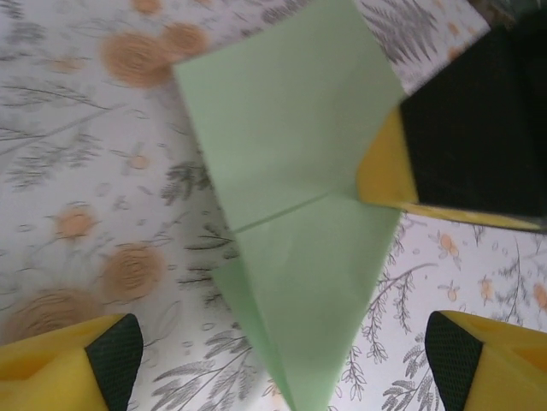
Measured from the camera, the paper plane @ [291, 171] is 16.4 centimetres away.
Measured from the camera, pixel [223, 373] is 17.0 centimetres away.
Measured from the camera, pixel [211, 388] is 16.5 centimetres away.
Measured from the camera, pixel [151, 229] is 18.4 centimetres away.
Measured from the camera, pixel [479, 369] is 7.0 centimetres away.
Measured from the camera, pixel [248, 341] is 18.1 centimetres away.
